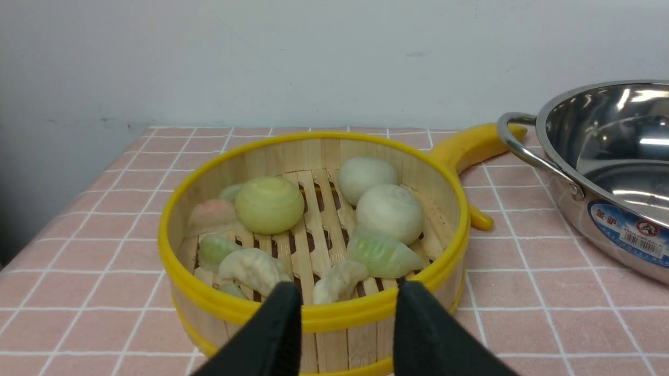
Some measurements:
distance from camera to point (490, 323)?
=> 326 mm
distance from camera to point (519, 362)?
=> 298 mm
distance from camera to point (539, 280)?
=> 359 mm
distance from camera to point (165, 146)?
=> 563 mm
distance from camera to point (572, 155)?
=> 464 mm
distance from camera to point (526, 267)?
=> 372 mm
